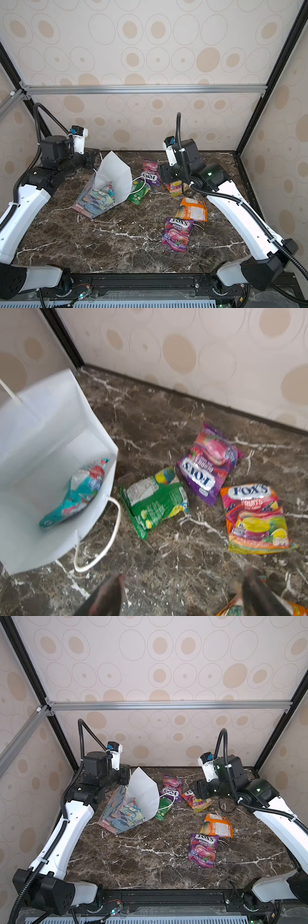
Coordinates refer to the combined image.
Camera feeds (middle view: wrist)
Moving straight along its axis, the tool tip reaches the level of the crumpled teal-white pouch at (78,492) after 20.6 cm.
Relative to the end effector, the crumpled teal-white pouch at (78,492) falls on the left.
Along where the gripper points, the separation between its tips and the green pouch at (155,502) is 28.3 cm.
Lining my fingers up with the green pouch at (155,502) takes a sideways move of 5.8 cm left.
